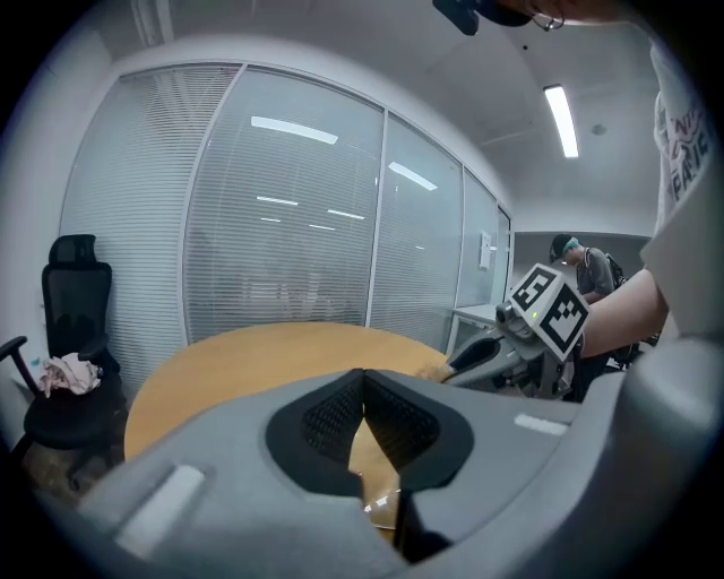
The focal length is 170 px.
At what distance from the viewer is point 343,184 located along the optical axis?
3.200 feet

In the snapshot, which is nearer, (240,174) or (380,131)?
(240,174)

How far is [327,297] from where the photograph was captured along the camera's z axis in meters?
1.030

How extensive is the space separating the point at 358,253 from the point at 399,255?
352 mm

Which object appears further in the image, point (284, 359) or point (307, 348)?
point (307, 348)

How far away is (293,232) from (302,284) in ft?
0.975

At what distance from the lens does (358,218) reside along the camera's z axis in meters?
1.058

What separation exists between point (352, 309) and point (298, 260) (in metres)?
0.466

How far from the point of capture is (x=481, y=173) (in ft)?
5.954

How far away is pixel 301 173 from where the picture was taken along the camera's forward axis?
0.847m

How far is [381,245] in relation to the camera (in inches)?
45.78

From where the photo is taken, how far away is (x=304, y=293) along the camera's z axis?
95.8 centimetres

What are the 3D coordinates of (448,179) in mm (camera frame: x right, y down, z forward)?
(878, -1097, 1460)

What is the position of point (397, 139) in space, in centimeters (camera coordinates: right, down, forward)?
(28.6, -119.0, 111.0)

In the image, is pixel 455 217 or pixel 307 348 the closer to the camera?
pixel 307 348

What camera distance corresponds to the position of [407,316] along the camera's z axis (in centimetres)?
138.0

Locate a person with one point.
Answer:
(582, 271)

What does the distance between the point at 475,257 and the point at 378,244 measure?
1.473m
